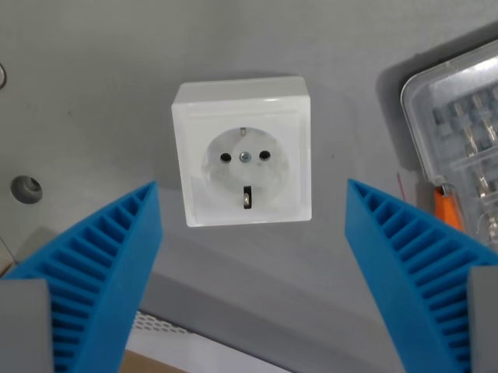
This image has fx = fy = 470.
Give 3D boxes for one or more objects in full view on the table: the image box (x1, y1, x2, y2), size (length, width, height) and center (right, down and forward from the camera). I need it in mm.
white power socket: [172, 77, 311, 227], [61, 60, 50], [-2, -20, 236] mm

